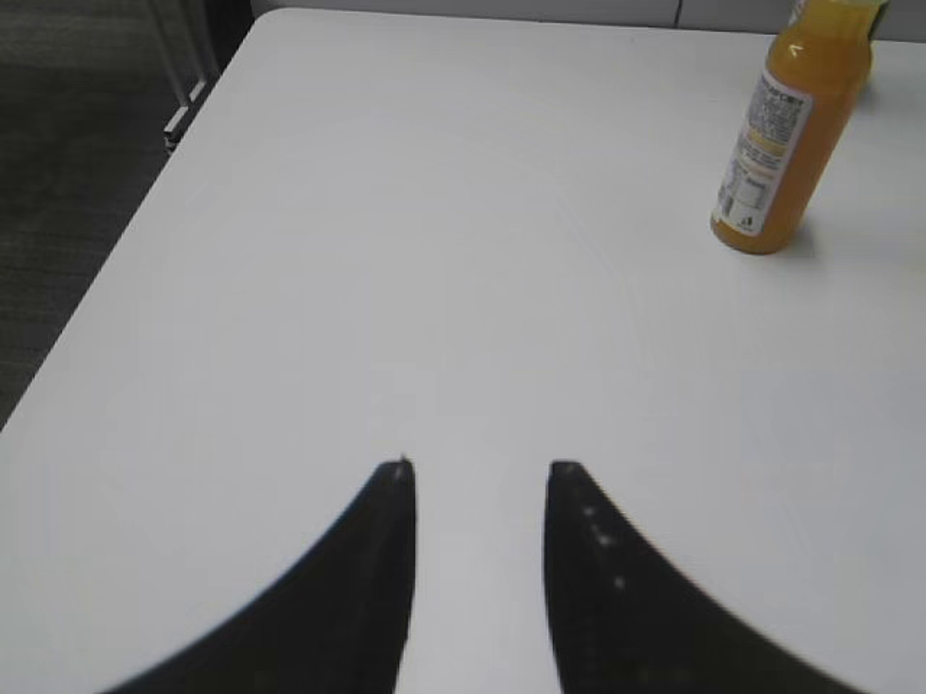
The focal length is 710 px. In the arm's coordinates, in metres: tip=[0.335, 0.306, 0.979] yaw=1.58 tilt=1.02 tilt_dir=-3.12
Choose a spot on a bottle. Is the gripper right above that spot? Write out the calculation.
Bottle: at (818, 64)
Spot straight below the gripper: below the picture
Offset right in the picture ~ 0.177 m
Offset up in the picture ~ 0.292 m
Picture right, in the arm's axes = (cos(yaw), sin(yaw)) = (cos(1.58), sin(1.58)) = (-0.009, 1.000)
Picture up, in the arm's axes = (-sin(yaw), cos(yaw)) = (-1.000, -0.009)
Move = offset right * picture right + offset up * picture up = 0.177 * (-0.009, 1.000) + 0.292 * (-1.000, -0.009) = (-0.294, 0.174) m
Goal = tip + move = (0.335, 0.306) + (-0.294, 0.174) = (0.041, 0.480) m
Distance to move = sqrt((-0.294)**2 + 0.174**2) = 0.342 m
Lined up (within 0.02 m)? 0.342 >= 0.02, so no
